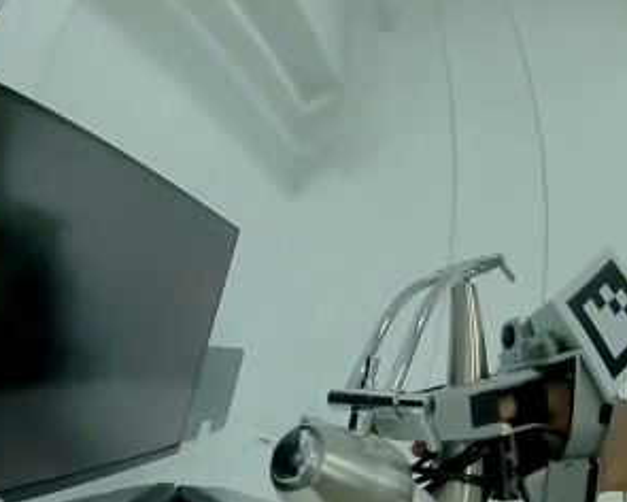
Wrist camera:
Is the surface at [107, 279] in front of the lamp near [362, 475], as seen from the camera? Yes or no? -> no
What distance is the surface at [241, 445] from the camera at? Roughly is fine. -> 28 in
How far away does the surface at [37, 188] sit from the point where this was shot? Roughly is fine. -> 7 in
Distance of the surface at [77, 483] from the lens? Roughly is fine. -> 9 in
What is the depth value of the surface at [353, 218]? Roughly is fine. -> 46 in
